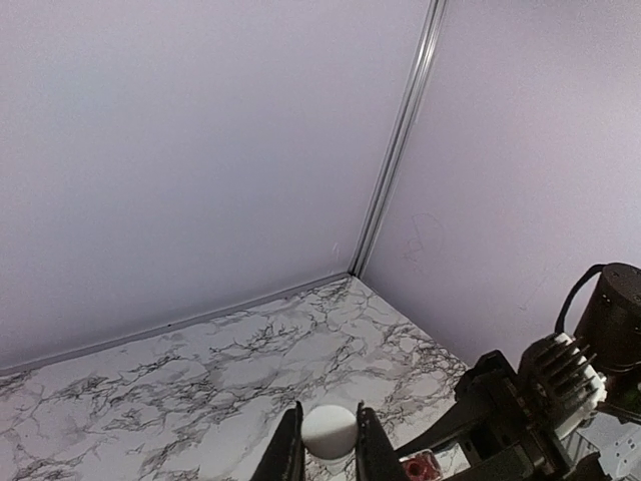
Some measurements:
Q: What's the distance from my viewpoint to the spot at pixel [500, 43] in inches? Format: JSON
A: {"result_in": 22.6}
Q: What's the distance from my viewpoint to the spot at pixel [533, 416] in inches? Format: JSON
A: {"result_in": 6.2}
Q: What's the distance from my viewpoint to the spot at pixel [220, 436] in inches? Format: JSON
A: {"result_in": 17.6}
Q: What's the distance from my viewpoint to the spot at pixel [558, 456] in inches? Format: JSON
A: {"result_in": 5.5}
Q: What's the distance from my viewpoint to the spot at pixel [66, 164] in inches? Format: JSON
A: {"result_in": 14.5}
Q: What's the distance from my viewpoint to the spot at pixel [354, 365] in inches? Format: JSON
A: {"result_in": 25.5}
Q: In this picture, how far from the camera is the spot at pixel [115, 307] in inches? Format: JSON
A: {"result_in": 20.8}
